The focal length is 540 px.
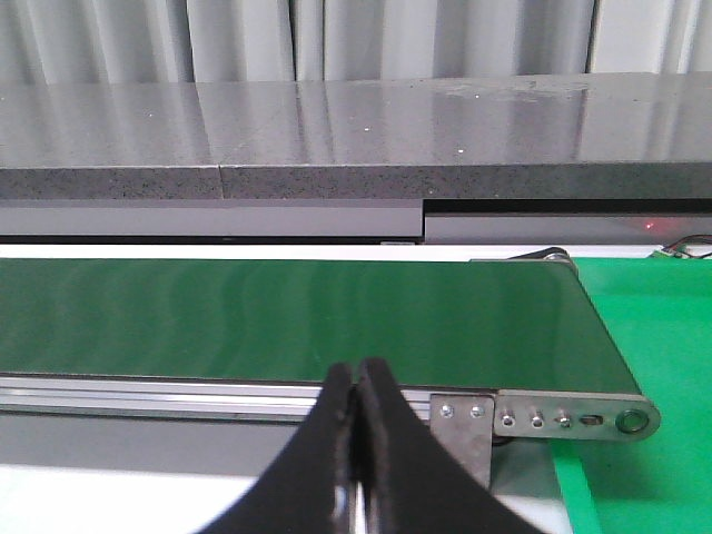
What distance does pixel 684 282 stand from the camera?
496 millimetres

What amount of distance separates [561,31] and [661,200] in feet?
2.250

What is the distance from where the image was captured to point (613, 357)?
313 mm

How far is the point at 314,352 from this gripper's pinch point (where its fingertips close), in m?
0.217

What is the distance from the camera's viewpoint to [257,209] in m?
0.628

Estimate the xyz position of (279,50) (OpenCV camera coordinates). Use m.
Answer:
(-0.168, -0.428, 1.143)

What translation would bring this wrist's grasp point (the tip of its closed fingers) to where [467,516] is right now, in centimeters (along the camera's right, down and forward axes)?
(1.2, -0.2, -5.4)

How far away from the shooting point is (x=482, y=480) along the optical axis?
30.2 centimetres

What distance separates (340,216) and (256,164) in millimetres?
111

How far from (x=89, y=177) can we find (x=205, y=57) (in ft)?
2.140

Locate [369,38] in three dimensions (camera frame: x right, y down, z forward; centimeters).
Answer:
(2.0, -46.7, 117.7)

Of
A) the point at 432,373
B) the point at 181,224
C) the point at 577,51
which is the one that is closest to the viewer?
the point at 432,373

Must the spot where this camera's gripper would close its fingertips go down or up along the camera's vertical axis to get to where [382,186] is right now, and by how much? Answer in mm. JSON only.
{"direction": "up", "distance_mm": 107}

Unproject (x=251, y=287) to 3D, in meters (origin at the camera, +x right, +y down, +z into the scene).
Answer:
(-0.081, 0.024, 0.407)

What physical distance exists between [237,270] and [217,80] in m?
0.888

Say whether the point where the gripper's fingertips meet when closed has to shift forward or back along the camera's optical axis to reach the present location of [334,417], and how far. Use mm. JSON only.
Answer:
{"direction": "back", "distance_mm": 28}

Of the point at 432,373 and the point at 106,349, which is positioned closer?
the point at 432,373

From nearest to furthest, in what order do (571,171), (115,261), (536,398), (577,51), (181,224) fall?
(536,398), (115,261), (571,171), (181,224), (577,51)

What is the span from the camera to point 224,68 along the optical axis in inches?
46.94

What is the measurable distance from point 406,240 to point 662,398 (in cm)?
32.1

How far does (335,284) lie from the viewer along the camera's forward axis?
0.405 m

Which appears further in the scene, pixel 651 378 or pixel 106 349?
pixel 651 378

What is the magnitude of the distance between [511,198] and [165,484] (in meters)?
0.425

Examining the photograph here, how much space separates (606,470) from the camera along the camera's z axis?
1.087ft

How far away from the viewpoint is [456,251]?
609mm

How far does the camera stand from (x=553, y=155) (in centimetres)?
59.6

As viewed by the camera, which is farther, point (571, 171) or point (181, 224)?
point (181, 224)
